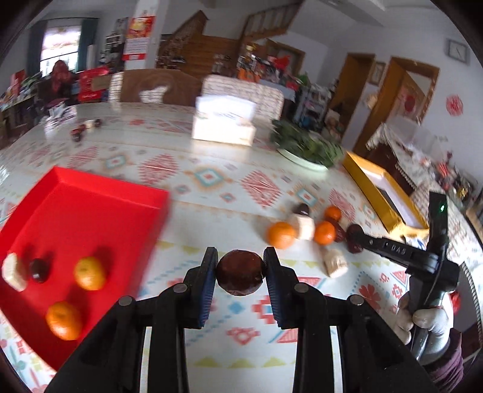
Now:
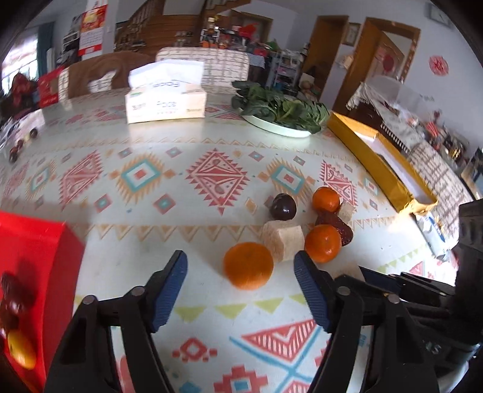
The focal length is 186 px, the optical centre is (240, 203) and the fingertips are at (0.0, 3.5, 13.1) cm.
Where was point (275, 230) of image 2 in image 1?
[296, 218]
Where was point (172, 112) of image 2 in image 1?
[228, 138]
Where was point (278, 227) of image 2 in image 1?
[299, 216]
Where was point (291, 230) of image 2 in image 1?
[307, 220]
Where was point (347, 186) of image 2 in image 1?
[348, 208]
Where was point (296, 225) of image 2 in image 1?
[310, 219]
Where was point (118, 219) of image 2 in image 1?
[196, 201]
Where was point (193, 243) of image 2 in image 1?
[248, 222]
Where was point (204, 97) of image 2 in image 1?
[252, 130]
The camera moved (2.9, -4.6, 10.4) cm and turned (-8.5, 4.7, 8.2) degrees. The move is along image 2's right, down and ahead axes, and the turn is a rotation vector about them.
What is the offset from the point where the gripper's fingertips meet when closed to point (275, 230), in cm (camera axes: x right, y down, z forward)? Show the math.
Match in image 1: (296, 218)
Lens distortion: small
Without the rotation = (296, 218) rotated by (8.5, -4.7, -8.2) degrees = (279, 183)
Disparity in y = 183 - 230 = -47 px
Pixels from centre = 183 - 203 = -20 px
Depth = (focal length * move down - pixels from centre * move ahead) / disparity = (186 * (-4.6) - (-20) * 10.4) / (-47) = (-855.6 - (-208)) / (-47) = -647.6 / (-47) = 13.8 cm
Right of the camera = (x - centre x) * depth / focal length = (275 - 240) * 13.8 / 186 = 2.6 cm
Down from the camera = (y - centre y) * depth / focal length = (230 - 203) * 13.8 / 186 = 2.0 cm
Offset = (right, down, depth) - fingertips = (2.6, 2.0, 13.8) - (0.0, 3.5, 13.1) = (2.6, -1.5, 0.7) cm
If I closed now, would that point be between the fingertips? maybe
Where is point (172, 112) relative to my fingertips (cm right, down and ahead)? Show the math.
Match in image 1: (228, 138)
Lens distortion: too large to triangulate
Depth ≈ 27.4 cm
Right of the camera ≈ -11.7 cm
Down from the camera ≈ -15.5 cm
Offset = (right, down, depth) - fingertips = (-11.7, -15.5, 27.4) - (0.0, 3.5, 13.1) = (-11.7, -19.0, 14.3) cm
If I closed now, would that point be between the fingertips? no
